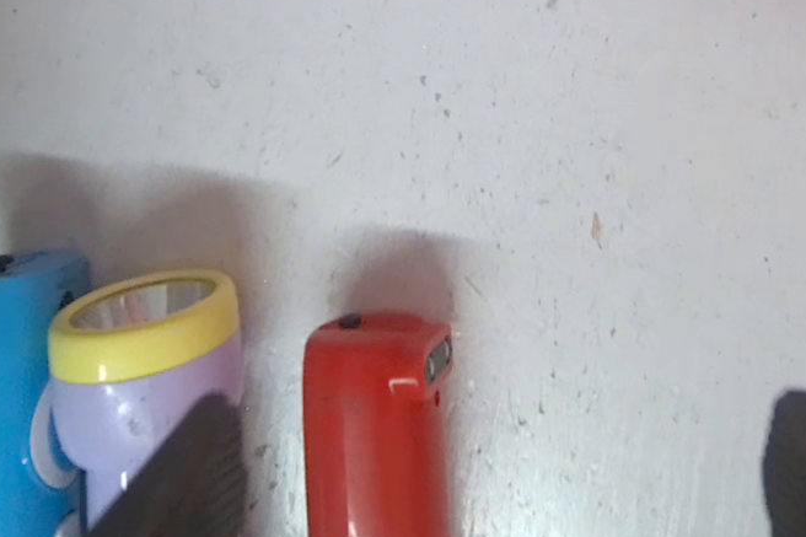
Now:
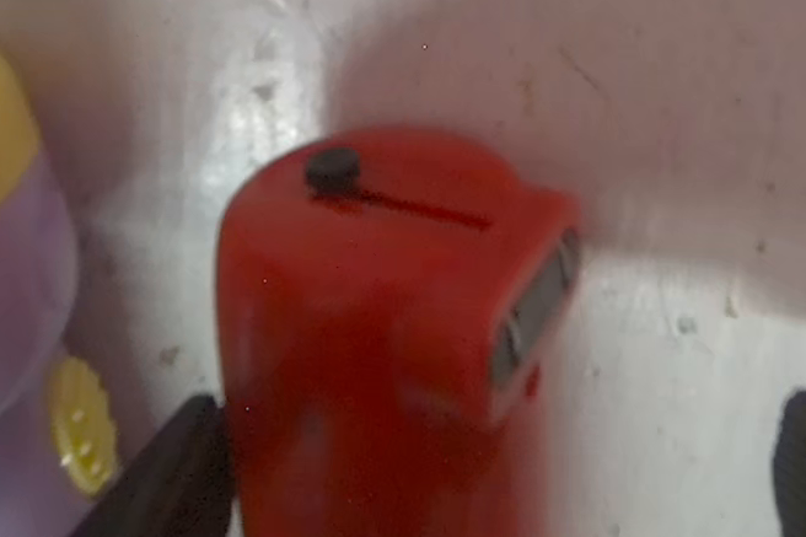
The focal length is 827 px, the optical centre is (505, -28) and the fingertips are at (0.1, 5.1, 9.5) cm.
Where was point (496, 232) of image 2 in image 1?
[424, 329]
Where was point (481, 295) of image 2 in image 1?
[417, 343]
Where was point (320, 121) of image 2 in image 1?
[352, 308]
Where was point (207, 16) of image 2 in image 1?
[311, 260]
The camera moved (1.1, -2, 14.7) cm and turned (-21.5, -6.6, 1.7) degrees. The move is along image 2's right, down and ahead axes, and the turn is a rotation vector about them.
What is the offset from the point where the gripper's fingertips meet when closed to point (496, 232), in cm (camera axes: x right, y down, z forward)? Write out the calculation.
Match in image 1: (424, 329)
Lens distortion: small, but non-square pixels can throw off triangulation
Depth by eye ≈ 8.7 cm
Right of the camera = (x − centre x) × depth / focal length = (496 − 505) × 8.7 / 827 = -0.1 cm
Down from the camera = (y − centre y) × depth / focal length = (232 − (-28)) × 8.7 / 827 = 2.7 cm
Offset = (right, down, depth) − fingertips = (-0.1, 2.7, 8.7) − (0.1, 5.1, 9.5) = (-0.2, -2.4, -0.8) cm
Between the fingers? no
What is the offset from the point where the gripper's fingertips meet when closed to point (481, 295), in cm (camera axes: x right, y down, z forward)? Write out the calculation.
Match in image 1: (417, 343)
Lens distortion: small, but non-square pixels can throw off triangulation
Depth by eye ≈ 8.0 cm
Right of the camera ≈ -0.2 cm
Down from the camera ≈ 2.9 cm
Offset = (right, down, depth) − fingertips = (-0.2, 2.9, 8.0) − (0.1, 5.1, 9.5) = (-0.3, -2.2, -1.5) cm
Between the fingers? no
